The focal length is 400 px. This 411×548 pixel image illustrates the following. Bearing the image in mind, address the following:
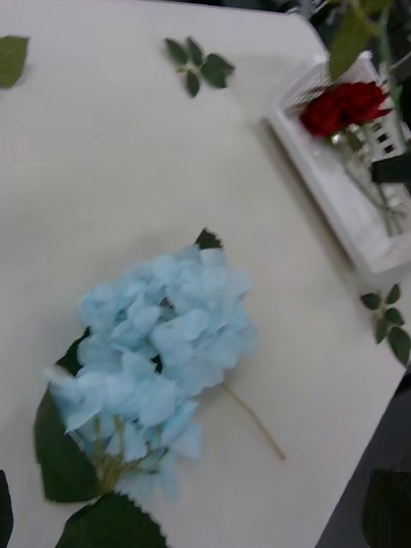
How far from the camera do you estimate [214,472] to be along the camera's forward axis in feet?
1.291

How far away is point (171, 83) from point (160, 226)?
23.7 cm

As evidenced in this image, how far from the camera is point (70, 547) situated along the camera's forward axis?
23.0cm

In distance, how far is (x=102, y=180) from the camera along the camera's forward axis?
0.432m

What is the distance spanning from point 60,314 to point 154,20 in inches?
18.72

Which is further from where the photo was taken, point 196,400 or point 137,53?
point 137,53

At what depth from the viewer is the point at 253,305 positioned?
0.512m

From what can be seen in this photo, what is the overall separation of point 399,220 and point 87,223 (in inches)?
26.78

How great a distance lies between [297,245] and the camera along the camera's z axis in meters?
0.618

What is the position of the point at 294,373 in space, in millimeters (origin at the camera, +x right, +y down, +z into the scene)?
(114, 128, 516)

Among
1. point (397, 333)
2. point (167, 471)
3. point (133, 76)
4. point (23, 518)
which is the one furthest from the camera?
point (397, 333)

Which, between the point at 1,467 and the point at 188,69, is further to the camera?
the point at 188,69

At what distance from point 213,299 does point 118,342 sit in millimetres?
86

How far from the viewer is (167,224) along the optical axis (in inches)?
18.43

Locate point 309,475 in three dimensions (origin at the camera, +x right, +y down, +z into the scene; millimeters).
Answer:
(124, 240, 472)

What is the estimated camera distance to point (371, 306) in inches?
26.87

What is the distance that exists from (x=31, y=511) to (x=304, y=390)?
347mm

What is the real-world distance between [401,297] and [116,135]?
598mm

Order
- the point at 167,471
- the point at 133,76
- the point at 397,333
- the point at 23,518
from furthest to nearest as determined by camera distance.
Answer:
1. the point at 397,333
2. the point at 133,76
3. the point at 167,471
4. the point at 23,518

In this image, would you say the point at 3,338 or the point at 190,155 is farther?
the point at 190,155

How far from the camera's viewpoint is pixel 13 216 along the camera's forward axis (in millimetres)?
356

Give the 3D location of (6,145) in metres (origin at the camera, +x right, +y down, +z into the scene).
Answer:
(-0.191, -0.124, 0.376)

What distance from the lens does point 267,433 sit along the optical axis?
453 millimetres
